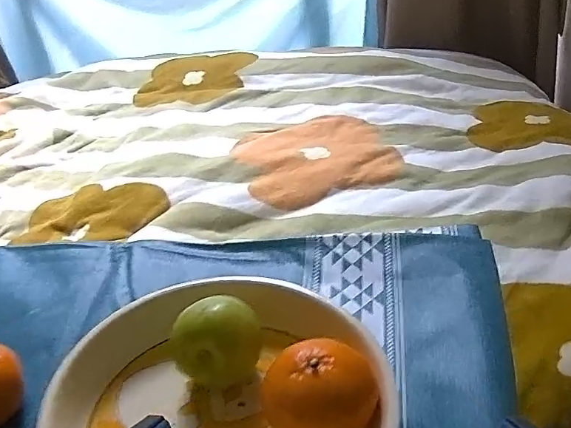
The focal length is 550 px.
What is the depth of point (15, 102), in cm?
113.1
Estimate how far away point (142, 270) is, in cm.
41.6
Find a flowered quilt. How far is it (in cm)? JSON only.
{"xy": [231, 146], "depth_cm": 92.6}
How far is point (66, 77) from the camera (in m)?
1.220
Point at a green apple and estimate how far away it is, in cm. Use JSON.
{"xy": [219, 330], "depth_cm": 30.4}
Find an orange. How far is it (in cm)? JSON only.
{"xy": [322, 397], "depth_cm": 26.7}
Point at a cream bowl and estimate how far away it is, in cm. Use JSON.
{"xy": [285, 307], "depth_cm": 35.1}
